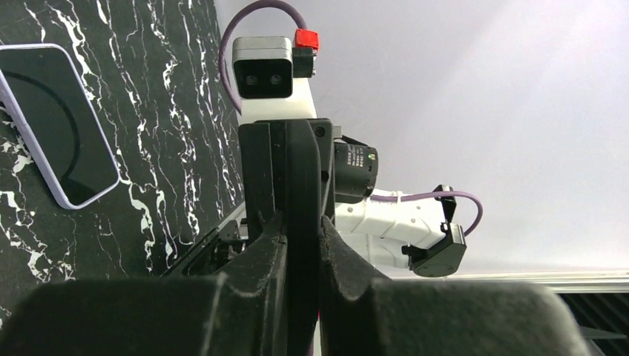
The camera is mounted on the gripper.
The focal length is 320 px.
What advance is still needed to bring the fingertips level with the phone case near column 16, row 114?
5.1 in.
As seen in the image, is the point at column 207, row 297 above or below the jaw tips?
Below.
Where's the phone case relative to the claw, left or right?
Left.
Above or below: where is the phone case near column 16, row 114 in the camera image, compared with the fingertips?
Above.
